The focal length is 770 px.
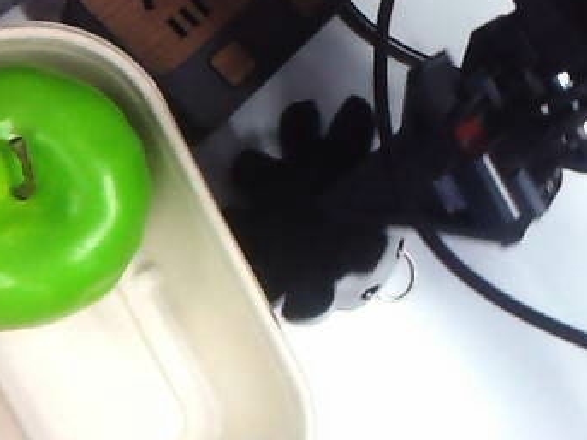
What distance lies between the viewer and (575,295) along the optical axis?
39.3 cm

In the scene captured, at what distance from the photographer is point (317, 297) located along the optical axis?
0.981ft

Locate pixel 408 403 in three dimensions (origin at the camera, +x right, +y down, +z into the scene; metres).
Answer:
(0.051, 0.082, 0.348)

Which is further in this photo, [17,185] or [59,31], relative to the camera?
[59,31]

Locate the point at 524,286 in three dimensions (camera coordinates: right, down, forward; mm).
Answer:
(116, 34, 380)

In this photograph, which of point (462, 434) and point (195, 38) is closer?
point (195, 38)

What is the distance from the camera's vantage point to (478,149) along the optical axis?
0.201 meters

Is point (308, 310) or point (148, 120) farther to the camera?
point (308, 310)

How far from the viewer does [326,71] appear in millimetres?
350

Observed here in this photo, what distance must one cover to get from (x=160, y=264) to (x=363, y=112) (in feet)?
0.328

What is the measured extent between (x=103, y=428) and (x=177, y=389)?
0.029m

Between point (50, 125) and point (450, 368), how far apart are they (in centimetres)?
21.4

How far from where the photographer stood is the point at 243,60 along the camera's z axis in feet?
0.979

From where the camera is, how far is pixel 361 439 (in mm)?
337

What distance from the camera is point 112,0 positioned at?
0.928 feet

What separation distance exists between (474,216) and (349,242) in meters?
0.071

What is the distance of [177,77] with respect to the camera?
0.947 ft
